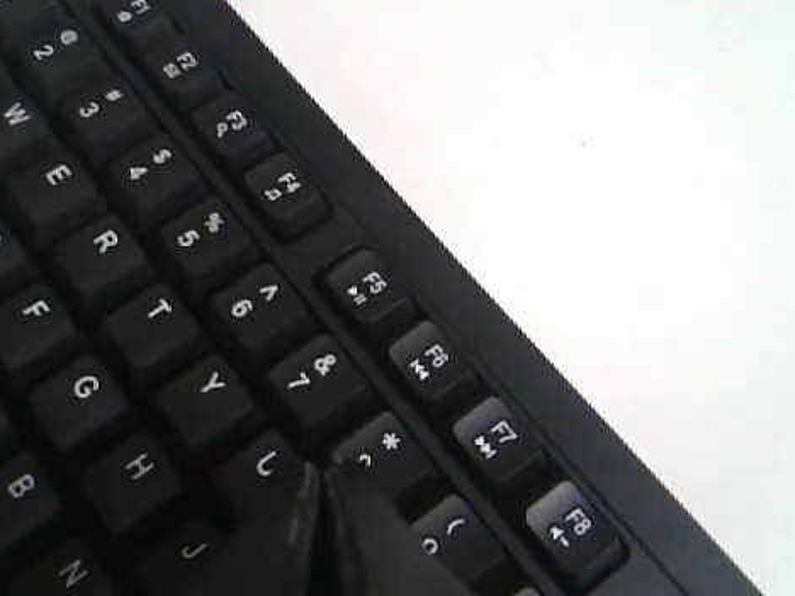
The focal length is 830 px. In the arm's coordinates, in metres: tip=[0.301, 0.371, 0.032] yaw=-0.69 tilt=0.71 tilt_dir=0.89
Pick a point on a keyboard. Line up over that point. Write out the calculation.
Keyboard: at (94, 281)
Where the gripper would land: (316, 577)
Gap right in the image ≈ -0.043 m
Gap up in the image ≈ 0.055 m
Image right, in the arm's axes = (cos(yaw), sin(yaw)) = (cos(-0.69), sin(-0.69)) = (0.771, -0.637)
Image up, in the arm's axes = (-sin(yaw), cos(yaw)) = (0.637, 0.771)
Move = gap right · image right + gap up · image up = -0.043 · (0.771, -0.637) + 0.055 · (0.637, 0.771) = (0.002, 0.070) m
New position = tip + move = (0.301, 0.371) + (0.002, 0.070) = (0.303, 0.441) m
Length of the move = √(0.002² + 0.070²) = 0.070 m
Lined up already (within 0.02 m)? 0.070 ≥ 0.02, so no
